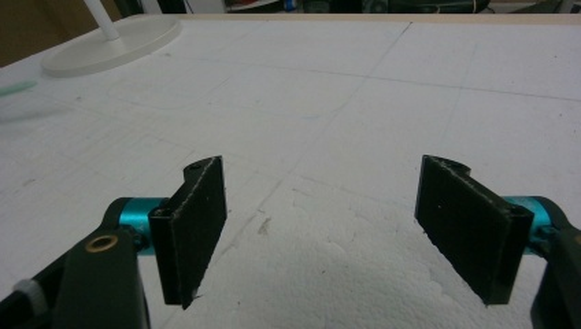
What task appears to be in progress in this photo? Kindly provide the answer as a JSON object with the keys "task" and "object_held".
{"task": "unclear; the gripper is positioned over a white surface", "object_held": null}
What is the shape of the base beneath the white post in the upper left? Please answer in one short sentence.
The base is a flat, round disc.
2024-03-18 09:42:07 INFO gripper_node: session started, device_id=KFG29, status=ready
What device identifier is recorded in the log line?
The identifier is KFG29.
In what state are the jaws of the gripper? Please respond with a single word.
Open
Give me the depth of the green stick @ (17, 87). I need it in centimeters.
It's about 40.7 centimeters away.
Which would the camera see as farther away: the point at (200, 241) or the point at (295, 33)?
It would be the point at (295, 33).
